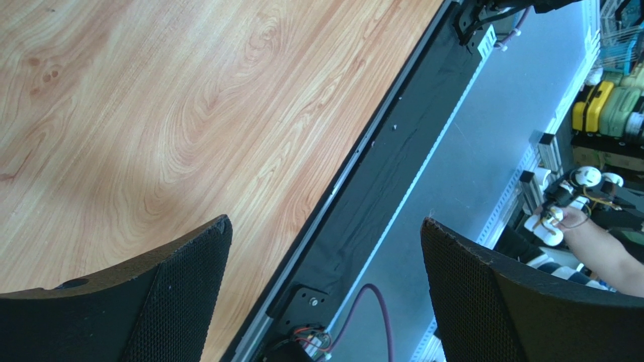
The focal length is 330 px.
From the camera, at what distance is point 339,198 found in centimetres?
42.2

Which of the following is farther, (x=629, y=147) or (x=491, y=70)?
(x=629, y=147)

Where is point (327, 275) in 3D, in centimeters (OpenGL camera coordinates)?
(0.2, -12.6, -44.9)

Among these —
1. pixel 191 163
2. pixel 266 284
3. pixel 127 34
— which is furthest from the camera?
pixel 266 284

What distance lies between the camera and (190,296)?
105 millimetres

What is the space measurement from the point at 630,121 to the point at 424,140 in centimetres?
370.1

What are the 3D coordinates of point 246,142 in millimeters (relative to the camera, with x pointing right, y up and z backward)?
(-77, 41, -317)

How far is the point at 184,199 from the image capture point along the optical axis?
0.29m

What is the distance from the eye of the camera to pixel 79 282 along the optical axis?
0.254 ft

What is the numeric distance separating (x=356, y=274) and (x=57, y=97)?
1.316 ft

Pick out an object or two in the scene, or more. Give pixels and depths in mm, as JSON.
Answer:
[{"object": "black base rail", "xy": [393, 174], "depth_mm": 470}]

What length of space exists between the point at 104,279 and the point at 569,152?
4.46 metres

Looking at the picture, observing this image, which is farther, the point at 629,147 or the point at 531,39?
the point at 629,147

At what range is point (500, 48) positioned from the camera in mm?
543

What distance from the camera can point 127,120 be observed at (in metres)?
0.25

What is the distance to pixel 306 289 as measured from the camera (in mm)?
426

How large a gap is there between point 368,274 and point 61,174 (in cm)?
40.5

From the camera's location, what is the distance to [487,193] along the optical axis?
0.70 metres
